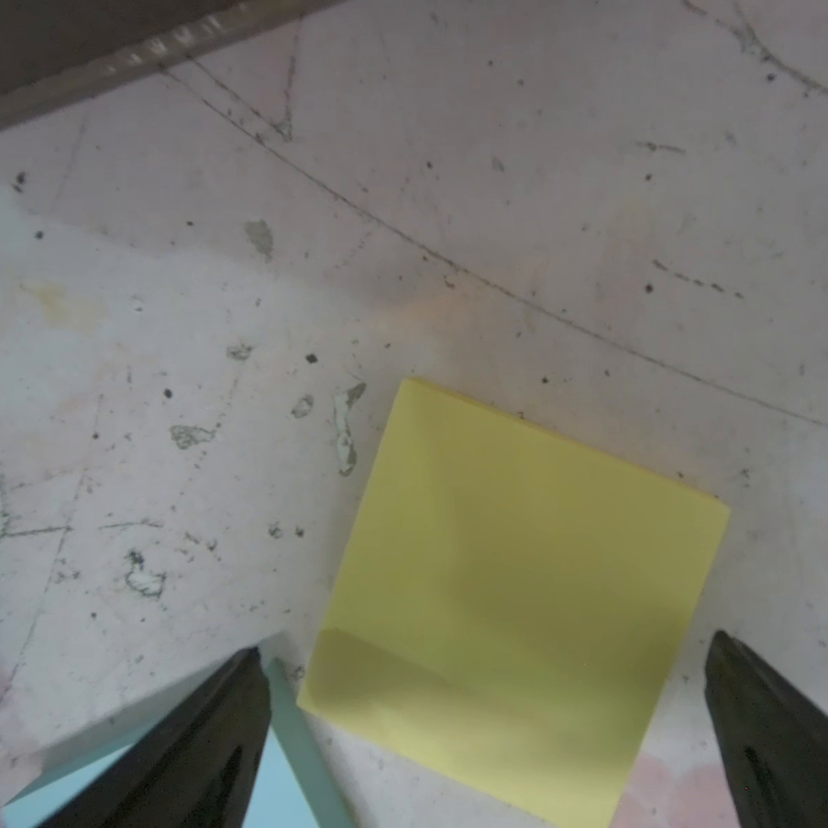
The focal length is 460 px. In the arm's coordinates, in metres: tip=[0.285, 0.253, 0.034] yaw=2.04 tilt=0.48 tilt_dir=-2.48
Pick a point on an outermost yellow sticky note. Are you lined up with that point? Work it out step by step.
Outermost yellow sticky note: pixel (529, 556)
Going straight down, the gripper lands at: (490, 645)
Error right in the image ≈ 0.009 m
Error up in the image ≈ 0.019 m
Image right, in the arm's axes = (cos(yaw), sin(yaw)) = (cos(2.04), sin(2.04)) = (-0.452, 0.892)
Image up, in the arm's axes = (-sin(yaw), cos(yaw)) = (-0.892, -0.452)
Move = error right · image right + error up · image up = 0.009 · (-0.452, 0.892) + 0.019 · (-0.892, -0.452) = (-0.021, -0.001) m
Goal = tip + move = (0.285, 0.253) + (-0.021, -0.001) = (0.264, 0.252) m
Length of the move = √((-0.021)² + (-0.001)²) = 0.021 m
Lined up (within 0.02 m)? 0.021 ≥ 0.02, so no
